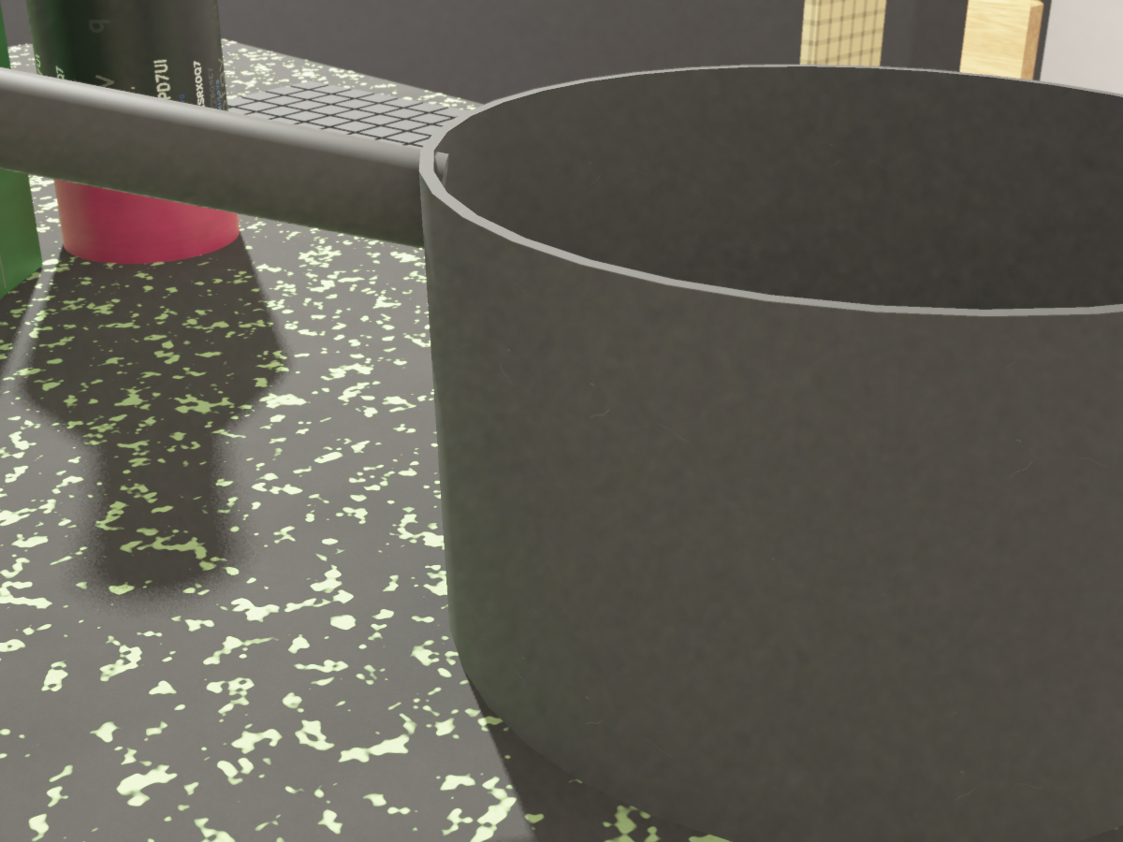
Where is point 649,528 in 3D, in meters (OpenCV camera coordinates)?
(0.016, 0.020, 0.256)

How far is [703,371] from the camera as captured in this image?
23.7 cm

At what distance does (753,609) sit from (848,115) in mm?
199

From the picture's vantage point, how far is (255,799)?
0.947 feet

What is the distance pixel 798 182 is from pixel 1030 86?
69 mm

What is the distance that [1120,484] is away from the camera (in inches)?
9.40

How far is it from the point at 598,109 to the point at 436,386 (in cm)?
11.2

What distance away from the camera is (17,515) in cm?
39.6

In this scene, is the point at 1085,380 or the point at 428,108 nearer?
the point at 1085,380

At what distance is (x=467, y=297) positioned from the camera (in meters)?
0.274

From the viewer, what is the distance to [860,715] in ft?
0.845

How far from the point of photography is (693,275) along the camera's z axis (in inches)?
16.48

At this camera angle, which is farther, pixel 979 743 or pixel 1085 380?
pixel 979 743

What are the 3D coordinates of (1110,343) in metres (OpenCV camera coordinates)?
(0.088, -0.012, 0.225)

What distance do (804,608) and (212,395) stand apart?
276mm

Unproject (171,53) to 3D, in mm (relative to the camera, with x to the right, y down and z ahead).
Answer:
(-157, -148, 564)

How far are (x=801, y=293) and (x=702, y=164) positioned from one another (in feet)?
0.170

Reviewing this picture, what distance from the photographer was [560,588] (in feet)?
0.910

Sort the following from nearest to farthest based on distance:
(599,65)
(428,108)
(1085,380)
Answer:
1. (1085,380)
2. (428,108)
3. (599,65)

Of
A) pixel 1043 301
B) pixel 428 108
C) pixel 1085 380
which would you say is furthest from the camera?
pixel 428 108

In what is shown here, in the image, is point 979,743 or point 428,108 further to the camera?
point 428,108

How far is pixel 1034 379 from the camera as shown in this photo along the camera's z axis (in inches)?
8.90

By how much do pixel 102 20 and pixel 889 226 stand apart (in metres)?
0.324
